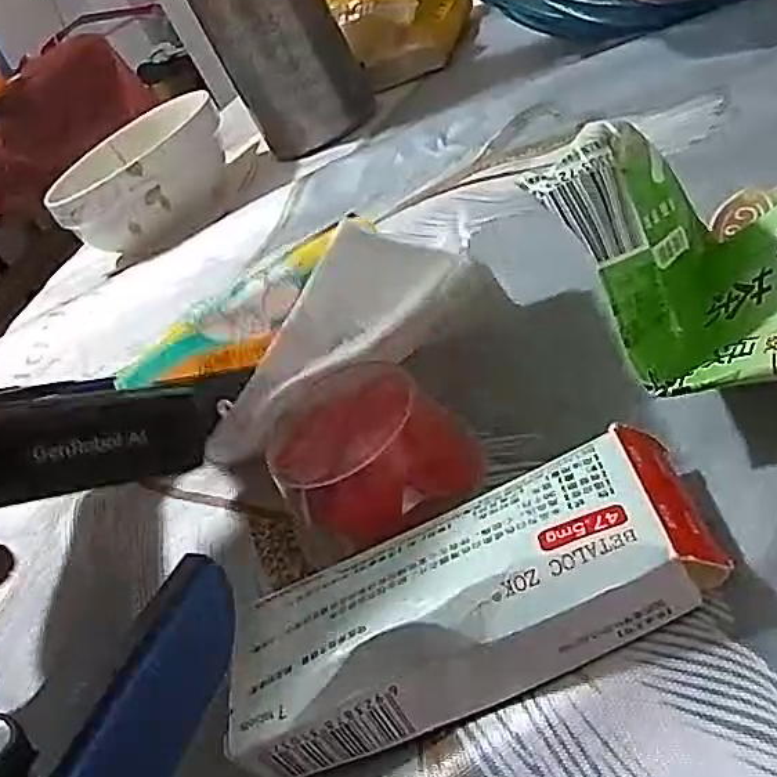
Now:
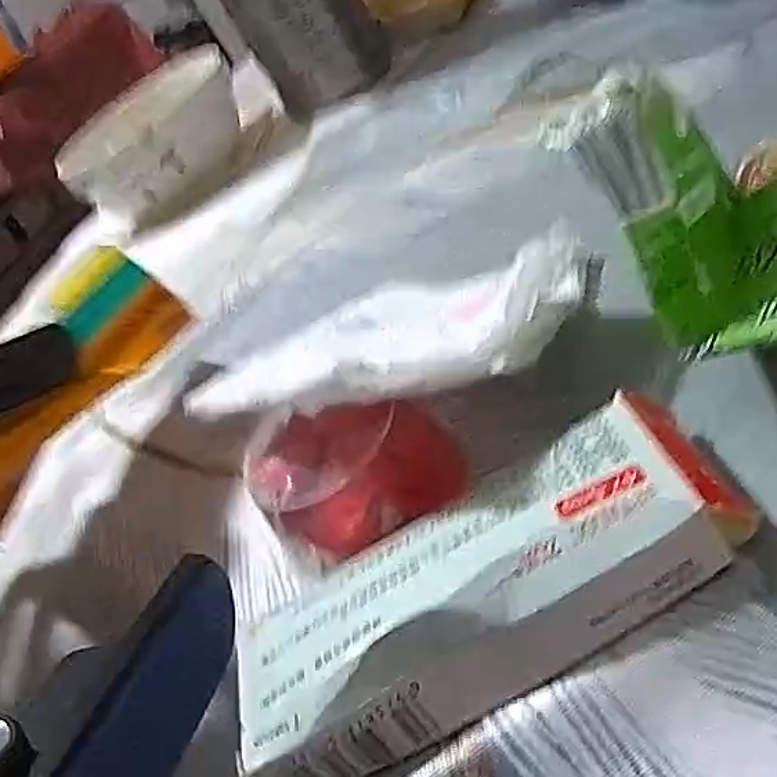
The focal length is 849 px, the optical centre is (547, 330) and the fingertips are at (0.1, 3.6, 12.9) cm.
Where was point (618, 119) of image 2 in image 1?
[596, 169]
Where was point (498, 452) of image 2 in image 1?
[484, 476]
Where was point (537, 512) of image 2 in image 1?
[520, 539]
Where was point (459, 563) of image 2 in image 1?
[443, 580]
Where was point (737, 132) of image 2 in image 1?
[712, 180]
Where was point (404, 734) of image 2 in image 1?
[381, 733]
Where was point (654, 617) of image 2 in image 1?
[627, 646]
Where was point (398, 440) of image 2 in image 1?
[383, 455]
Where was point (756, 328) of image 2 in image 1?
[724, 368]
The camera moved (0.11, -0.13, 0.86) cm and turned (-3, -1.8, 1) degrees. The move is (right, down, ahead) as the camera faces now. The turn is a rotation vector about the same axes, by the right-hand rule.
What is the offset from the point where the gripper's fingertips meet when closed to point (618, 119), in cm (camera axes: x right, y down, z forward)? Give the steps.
Match in image 1: (596, 169)
Lens distortion: small
Corrected for the turn = (596, 169) rotated by (3, 1.8, -1) degrees = (620, 121)
Parallax in x = 620 - 618 = 2 px, too small to triangulate
Estimated depth ~ 16.8 cm
Right of the camera ~ 1.5 cm
Down from the camera ~ -4.3 cm
From the fingertips = (right, down, depth) - fingertips = (1.5, -4.3, 16.8) - (0.1, 3.6, 12.9) = (1.4, -7.9, 3.9) cm
Between the fingers? no
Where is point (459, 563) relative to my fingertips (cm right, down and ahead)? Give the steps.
Match in image 1: (443, 580)
Lens distortion: too large to triangulate
Estimated depth ~ 15.1 cm
Right of the camera ~ -1.6 cm
Down from the camera ~ 4.3 cm
From the fingertips = (right, down, depth) - fingertips = (-1.6, 4.3, 15.1) - (0.1, 3.6, 12.9) = (-1.7, 0.7, 2.2) cm
Between the fingers? no
